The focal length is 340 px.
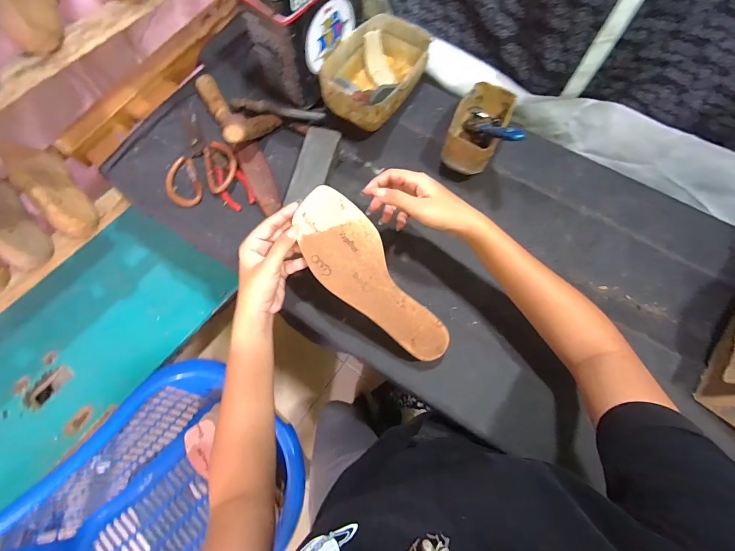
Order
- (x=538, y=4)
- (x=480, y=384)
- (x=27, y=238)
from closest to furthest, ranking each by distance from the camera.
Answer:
1. (x=480, y=384)
2. (x=27, y=238)
3. (x=538, y=4)

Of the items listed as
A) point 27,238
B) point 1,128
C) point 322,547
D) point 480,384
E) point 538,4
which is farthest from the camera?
point 1,128

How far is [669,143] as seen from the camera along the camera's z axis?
634mm

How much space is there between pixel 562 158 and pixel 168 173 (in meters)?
0.627

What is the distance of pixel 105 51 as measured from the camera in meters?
0.803

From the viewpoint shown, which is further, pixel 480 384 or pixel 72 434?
pixel 72 434

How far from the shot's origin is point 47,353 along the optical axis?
0.716 meters

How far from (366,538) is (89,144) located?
687mm

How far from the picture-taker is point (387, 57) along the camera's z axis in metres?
0.606

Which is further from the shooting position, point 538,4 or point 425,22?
point 425,22

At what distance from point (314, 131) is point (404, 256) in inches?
9.67

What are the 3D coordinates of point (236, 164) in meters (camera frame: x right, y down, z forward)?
(-0.202, -0.172, 0.527)

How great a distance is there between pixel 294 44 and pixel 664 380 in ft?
2.203

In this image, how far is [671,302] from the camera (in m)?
0.493

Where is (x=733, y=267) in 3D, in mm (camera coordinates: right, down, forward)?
(518, -11, 483)

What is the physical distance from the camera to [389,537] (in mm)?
241

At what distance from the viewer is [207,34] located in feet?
2.132

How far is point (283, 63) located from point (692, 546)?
65.4 cm

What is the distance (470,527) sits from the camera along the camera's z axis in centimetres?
23.4

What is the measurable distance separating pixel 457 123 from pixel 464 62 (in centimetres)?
25.7

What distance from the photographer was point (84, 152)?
56.1 cm

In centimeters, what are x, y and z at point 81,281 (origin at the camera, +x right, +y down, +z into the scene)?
(-65.2, 1.3, 78.0)

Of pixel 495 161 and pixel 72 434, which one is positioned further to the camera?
pixel 72 434
